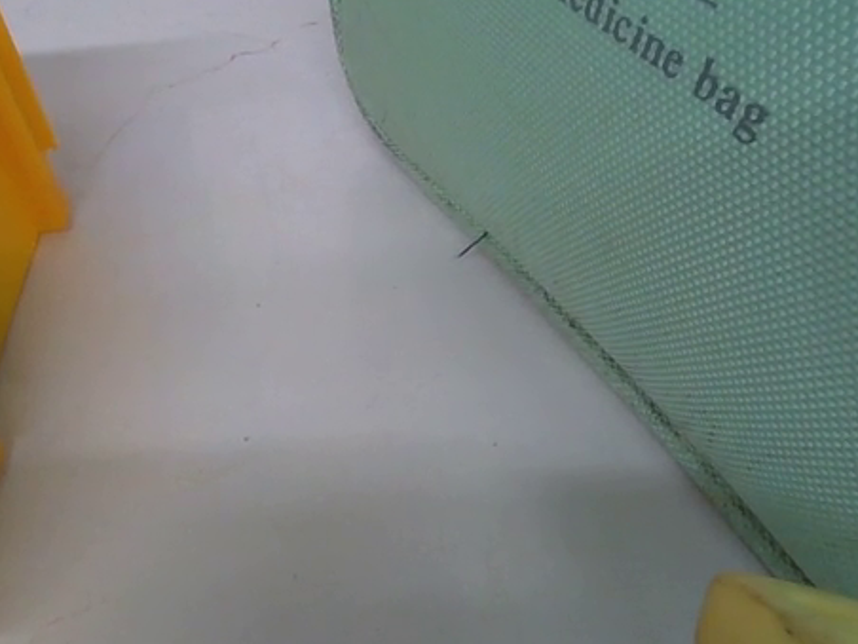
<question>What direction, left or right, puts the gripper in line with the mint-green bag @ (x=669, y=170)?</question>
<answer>right</answer>
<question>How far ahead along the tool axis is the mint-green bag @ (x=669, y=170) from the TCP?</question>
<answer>0.062 m</answer>
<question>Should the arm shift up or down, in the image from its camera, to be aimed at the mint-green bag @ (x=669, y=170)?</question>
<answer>up</answer>
